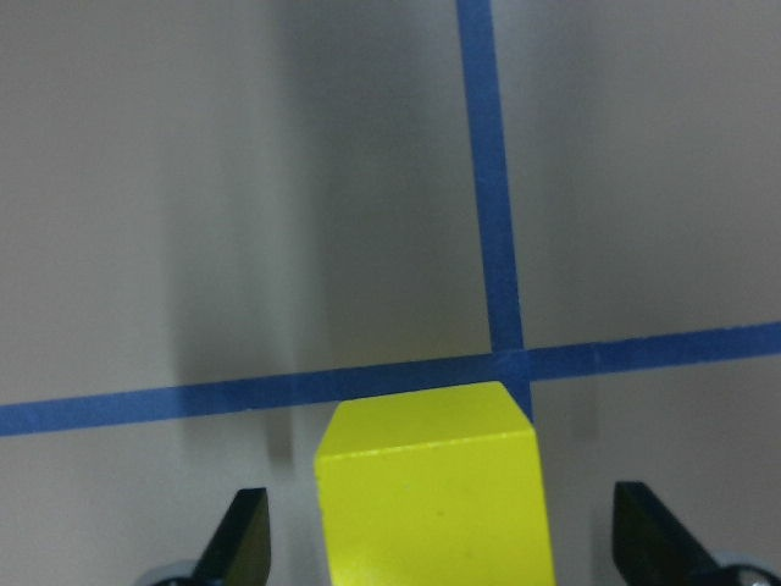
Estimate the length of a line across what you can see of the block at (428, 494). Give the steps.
Real span ~ 4.9 cm
Edge pixels: (320, 508), (542, 481)
Span in pixels = sqrt((542 - 320)**2 + (508 - 481)**2) = 224 px
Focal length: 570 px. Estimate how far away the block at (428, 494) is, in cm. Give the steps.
Distance = focal length * real span / span in pixels = 570 * 4.9 / 224 = 12.5 cm
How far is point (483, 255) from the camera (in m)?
0.169
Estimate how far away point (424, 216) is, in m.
0.169
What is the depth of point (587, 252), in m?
0.169
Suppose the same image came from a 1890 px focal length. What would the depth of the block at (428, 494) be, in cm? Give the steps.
Distance = focal length * real span / span in pixels = 1890 * 4.9 / 224 = 41.3 cm
